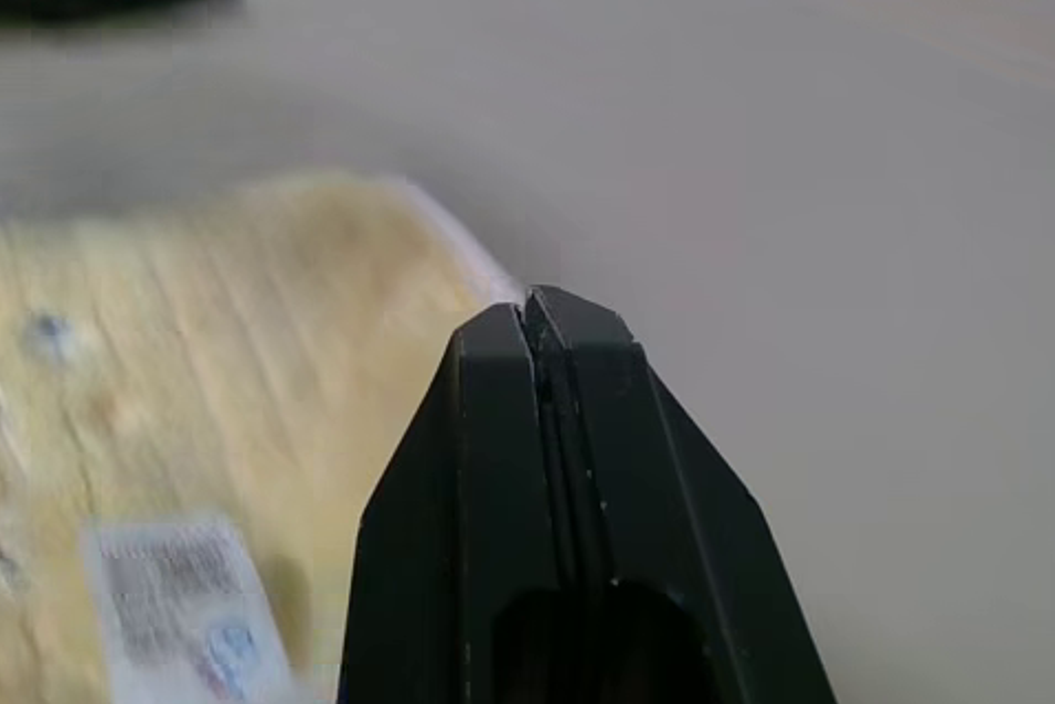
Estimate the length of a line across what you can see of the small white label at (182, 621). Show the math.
Actual size ≈ 2.7 cm
Opposite edges: (104, 637), (268, 605)
Size in pixels = √((268 - 104)² + (637 - 605)²) = 167 px
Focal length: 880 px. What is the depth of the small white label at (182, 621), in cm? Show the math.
Depth = focal length × actual size / size in pixels = 880 × 2.7 / 167 = 14.2 cm
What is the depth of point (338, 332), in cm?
21.0
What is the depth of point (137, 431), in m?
0.183
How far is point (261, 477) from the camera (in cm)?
17.8
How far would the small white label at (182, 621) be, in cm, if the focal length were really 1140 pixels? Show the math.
Depth = focal length × actual size / size in pixels = 1140 × 2.7 / 167 = 18.4 cm
